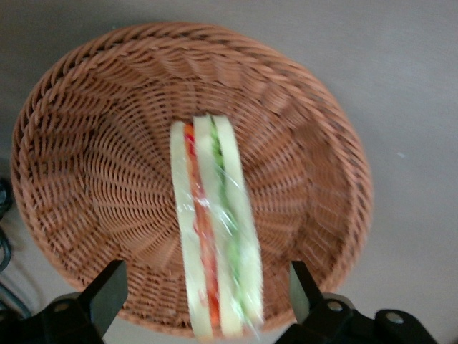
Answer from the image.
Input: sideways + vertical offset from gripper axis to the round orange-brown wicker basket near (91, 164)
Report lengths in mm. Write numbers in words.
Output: One hundred twenty-one millimetres to the left; forty-six millimetres up
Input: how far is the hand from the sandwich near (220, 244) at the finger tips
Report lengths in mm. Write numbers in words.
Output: Eighteen millimetres
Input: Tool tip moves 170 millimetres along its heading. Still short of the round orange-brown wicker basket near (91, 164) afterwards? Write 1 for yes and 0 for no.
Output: 0
